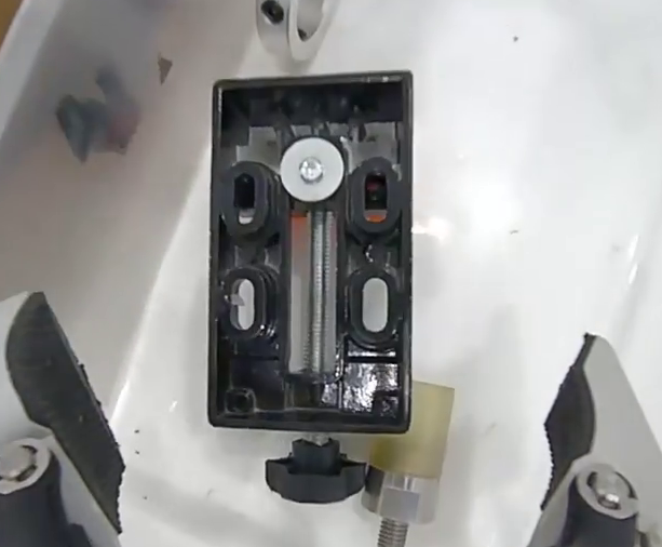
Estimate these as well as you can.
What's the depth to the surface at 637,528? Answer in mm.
80
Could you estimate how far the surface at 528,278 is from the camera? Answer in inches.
8
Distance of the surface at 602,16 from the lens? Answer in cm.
21
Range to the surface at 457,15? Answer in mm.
215
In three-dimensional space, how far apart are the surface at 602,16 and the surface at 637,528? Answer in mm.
201
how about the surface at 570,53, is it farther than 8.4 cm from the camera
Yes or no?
Yes.
